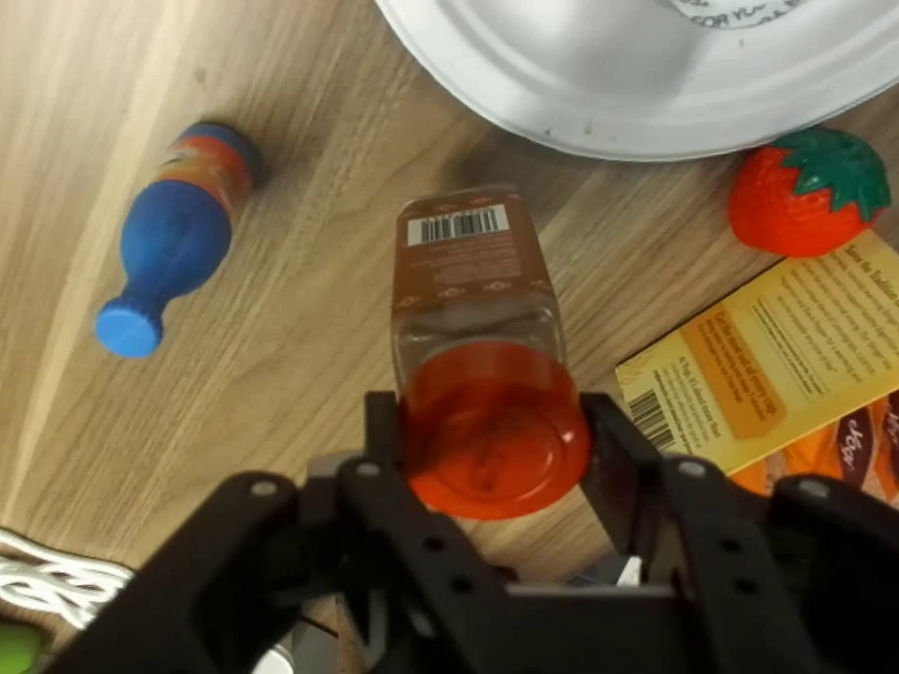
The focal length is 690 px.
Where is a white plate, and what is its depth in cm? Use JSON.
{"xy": [617, 82], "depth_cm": 22.8}
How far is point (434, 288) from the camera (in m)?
0.18
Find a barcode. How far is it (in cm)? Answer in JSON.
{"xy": [484, 221], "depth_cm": 20.1}
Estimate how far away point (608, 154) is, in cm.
23.7
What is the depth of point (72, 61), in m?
0.25
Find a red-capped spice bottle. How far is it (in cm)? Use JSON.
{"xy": [496, 436], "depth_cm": 15.1}
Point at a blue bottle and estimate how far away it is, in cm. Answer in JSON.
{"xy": [176, 235], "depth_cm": 20.3}
